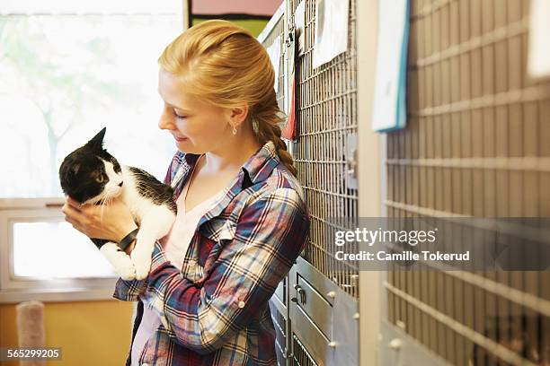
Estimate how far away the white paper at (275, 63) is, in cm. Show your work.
Edges: (276, 37), (276, 92)
True span ≈ 16.3 cm
Span in pixels = 92 - 37 = 55 px
Focal length ≈ 620 px
Distance = focal length * true span / span in pixels = 620 * 16.3 / 55 = 183.7 cm
